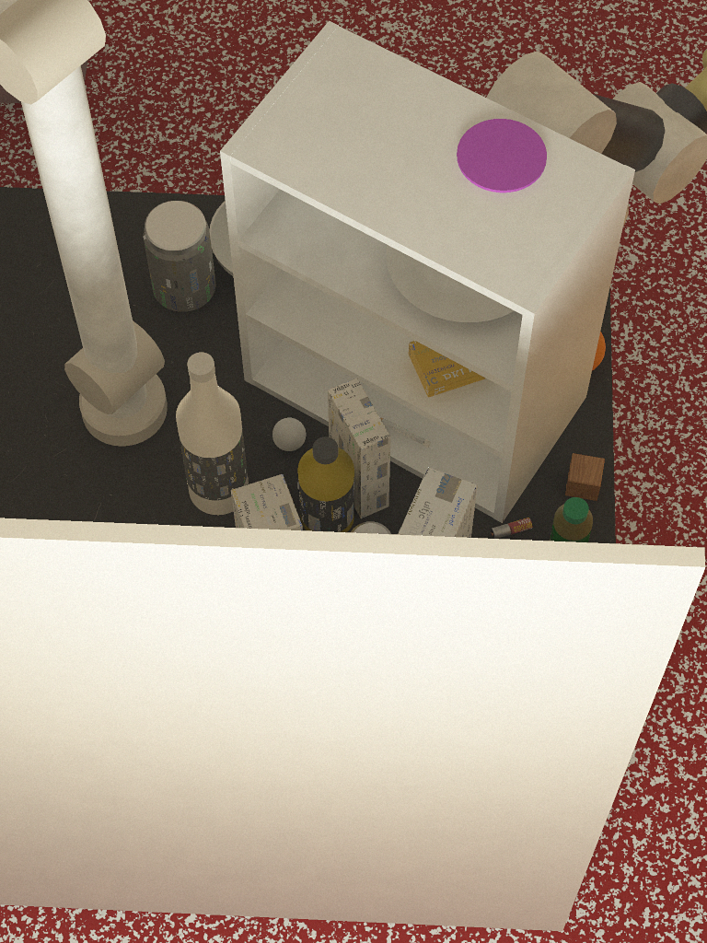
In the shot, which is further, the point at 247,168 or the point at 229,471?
the point at 229,471

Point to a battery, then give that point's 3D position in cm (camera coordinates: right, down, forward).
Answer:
(511, 528), at (19.6, 7.0, 227.1)

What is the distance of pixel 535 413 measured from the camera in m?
2.128

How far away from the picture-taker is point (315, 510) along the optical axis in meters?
2.215

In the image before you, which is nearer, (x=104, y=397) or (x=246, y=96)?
(x=104, y=397)

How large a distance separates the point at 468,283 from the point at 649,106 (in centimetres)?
55.1

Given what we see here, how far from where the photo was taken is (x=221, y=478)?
7.260 feet

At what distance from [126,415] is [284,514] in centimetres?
28.3

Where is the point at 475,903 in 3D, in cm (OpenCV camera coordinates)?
(18.2, 64.5, 272.7)

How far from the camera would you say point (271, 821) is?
2417mm

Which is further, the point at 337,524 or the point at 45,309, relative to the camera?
the point at 45,309

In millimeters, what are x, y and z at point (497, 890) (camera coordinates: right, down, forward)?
(209, 608, 2655)

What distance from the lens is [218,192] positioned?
3515 millimetres

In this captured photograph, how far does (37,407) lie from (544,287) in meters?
0.786

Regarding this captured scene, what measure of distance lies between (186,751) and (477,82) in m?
1.883

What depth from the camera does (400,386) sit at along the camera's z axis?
2189mm

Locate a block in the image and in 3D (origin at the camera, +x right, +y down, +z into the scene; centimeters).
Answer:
(585, 477), at (28.8, 0.7, 227.4)

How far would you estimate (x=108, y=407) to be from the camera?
225.1cm

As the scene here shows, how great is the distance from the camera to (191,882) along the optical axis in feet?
8.855
